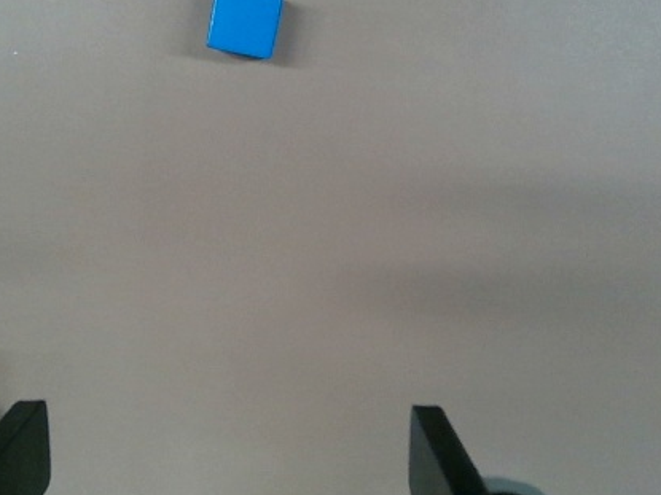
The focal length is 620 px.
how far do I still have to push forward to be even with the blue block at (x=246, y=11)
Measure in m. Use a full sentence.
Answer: Measured along the approach axis, the fingertips are short of the blue block at (x=246, y=11) by 0.311 m.
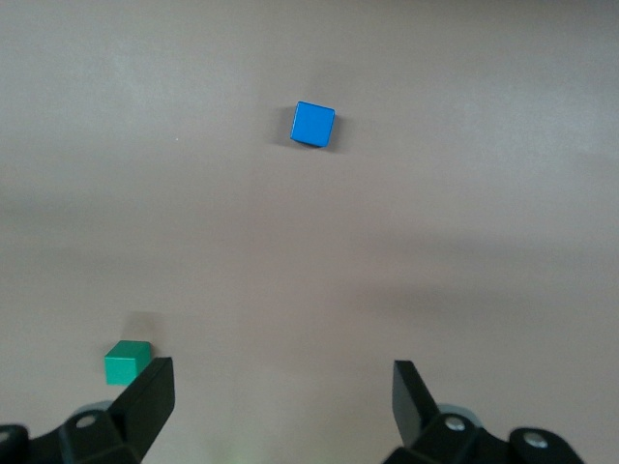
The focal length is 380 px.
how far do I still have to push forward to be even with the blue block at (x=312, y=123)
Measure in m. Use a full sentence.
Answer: Measured along the approach axis, the fingertips are short of the blue block at (x=312, y=123) by 0.339 m.
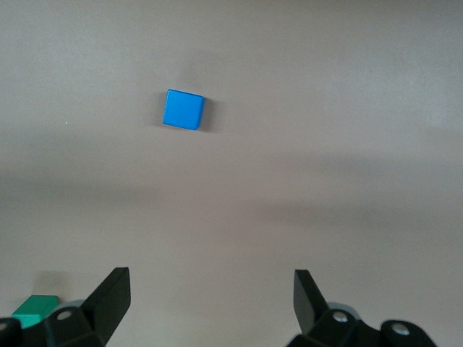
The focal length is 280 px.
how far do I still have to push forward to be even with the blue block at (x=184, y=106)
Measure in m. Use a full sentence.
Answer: Measured along the approach axis, the fingertips are short of the blue block at (x=184, y=106) by 0.243 m.
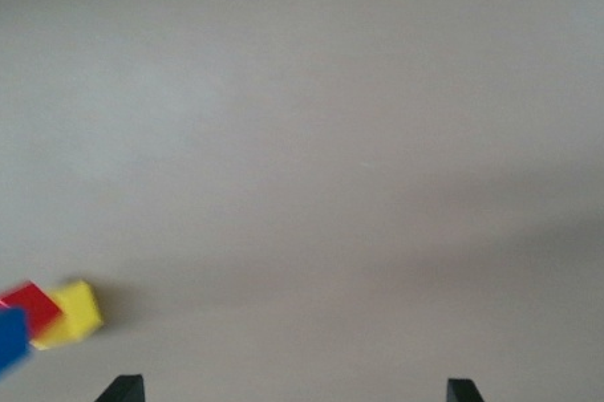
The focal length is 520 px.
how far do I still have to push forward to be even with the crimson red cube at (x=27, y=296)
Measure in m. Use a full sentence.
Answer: Measured along the approach axis, the fingertips are short of the crimson red cube at (x=27, y=296) by 0.329 m.
